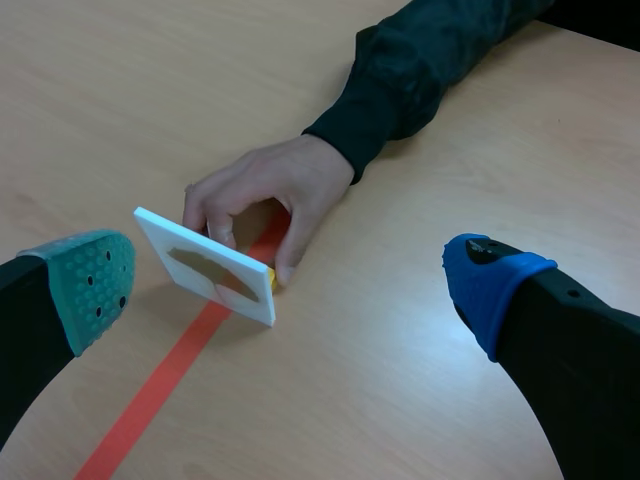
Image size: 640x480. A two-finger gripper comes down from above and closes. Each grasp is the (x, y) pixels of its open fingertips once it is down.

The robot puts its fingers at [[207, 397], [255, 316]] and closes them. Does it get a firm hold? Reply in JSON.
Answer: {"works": false, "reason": "misses"}

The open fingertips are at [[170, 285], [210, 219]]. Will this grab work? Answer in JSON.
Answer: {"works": true}

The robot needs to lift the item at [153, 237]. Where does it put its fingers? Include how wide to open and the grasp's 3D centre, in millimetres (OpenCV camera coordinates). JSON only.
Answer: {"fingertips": [[195, 301], [228, 223]], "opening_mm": 57, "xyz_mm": [-73, 15, 254]}

